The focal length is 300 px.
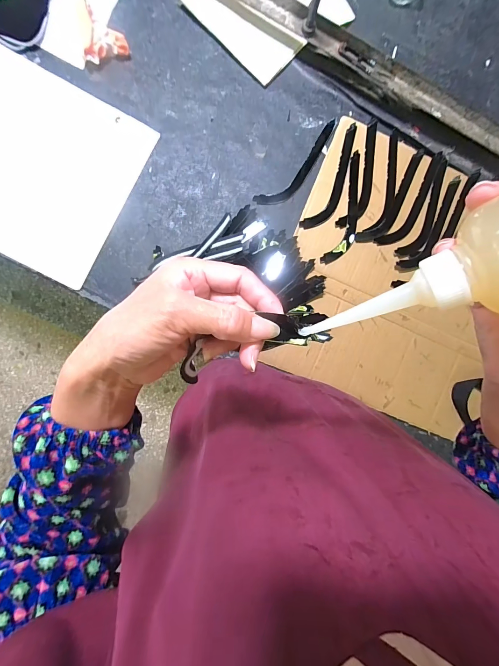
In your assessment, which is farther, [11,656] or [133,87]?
[133,87]

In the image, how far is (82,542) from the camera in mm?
231

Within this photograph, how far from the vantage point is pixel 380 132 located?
578 millimetres

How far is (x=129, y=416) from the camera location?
230 mm

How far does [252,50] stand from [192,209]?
12.65 inches

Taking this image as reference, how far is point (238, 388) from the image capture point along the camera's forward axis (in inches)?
14.26

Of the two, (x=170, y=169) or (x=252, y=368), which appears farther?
(x=170, y=169)

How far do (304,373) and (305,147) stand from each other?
428 millimetres

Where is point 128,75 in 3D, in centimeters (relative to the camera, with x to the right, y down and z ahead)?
(-22.0, -46.7, 55.1)

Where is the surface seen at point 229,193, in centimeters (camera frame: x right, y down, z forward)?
(-3.7, -25.6, 56.0)

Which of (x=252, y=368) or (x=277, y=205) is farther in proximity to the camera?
(x=277, y=205)

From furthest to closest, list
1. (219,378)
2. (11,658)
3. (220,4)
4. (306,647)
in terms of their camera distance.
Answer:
1. (220,4)
2. (219,378)
3. (11,658)
4. (306,647)

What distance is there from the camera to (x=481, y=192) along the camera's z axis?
13.9 centimetres

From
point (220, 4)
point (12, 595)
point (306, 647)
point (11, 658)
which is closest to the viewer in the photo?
point (306, 647)

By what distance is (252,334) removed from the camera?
0.180m

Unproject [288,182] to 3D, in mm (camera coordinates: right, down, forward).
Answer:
(74, -282, 568)

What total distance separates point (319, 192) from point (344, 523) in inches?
21.25

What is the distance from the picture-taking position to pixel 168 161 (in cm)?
55.2

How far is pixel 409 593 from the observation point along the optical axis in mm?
163

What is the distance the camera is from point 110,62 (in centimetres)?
54.6

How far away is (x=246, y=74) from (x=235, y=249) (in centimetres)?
32.8

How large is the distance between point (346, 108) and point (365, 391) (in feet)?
1.789

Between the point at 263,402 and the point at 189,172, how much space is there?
45.1 centimetres
